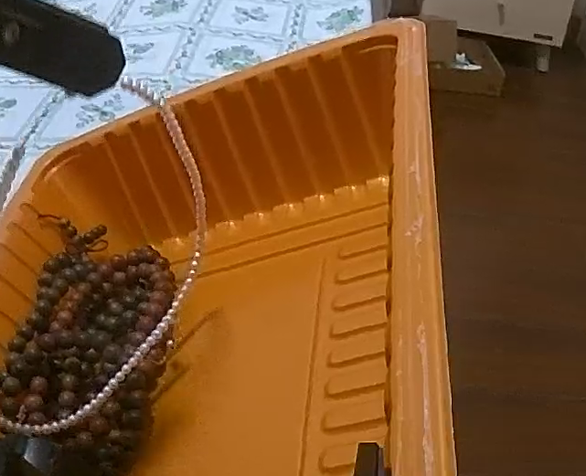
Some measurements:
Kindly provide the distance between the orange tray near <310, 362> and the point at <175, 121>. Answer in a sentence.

That's roughly 14.3 centimetres.

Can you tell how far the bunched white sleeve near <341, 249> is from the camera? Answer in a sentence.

No bunched white sleeve in view, so I can't say.

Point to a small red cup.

There isn't a small red cup in this view.

